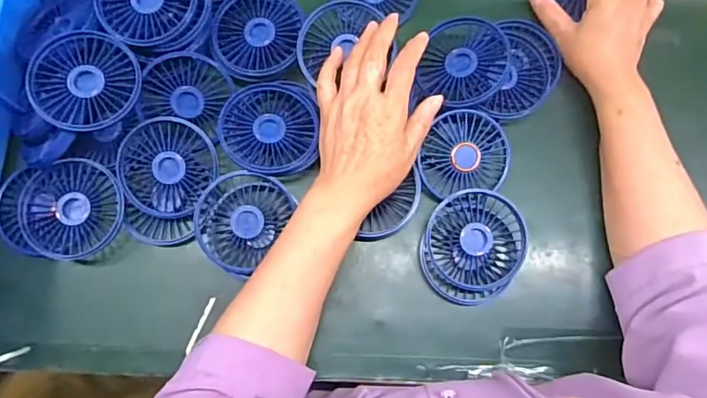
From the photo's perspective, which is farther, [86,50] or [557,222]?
[557,222]

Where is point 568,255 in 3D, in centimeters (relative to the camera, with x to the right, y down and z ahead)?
(20.0, 5.2, 47.5)

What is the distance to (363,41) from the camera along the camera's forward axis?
1.469ft

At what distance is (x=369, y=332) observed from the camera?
0.458 meters

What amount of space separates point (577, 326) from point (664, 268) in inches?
3.51

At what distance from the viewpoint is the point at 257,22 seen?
19.06 inches

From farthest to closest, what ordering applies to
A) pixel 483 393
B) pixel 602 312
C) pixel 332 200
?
pixel 602 312
pixel 332 200
pixel 483 393

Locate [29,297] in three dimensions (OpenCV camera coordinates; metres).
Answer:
(-0.292, 0.089, 0.460)

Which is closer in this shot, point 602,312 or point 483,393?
point 483,393

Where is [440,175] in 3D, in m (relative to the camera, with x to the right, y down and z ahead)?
(0.081, -0.022, 0.475)

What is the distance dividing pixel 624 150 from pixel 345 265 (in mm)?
271

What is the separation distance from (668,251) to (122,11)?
1.670 feet

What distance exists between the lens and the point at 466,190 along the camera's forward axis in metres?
0.460

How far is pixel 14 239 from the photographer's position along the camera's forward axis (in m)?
0.458

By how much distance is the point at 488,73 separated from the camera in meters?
0.471

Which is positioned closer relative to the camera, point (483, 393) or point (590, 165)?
point (483, 393)

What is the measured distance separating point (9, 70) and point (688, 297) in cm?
59.6

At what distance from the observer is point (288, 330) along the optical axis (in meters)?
0.408

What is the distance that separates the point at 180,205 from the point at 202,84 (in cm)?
11.4

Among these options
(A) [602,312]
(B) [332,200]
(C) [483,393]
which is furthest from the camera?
(A) [602,312]

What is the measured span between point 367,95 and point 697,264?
0.294 metres

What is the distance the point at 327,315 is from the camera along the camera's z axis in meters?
0.463

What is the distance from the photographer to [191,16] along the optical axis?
1.466 feet
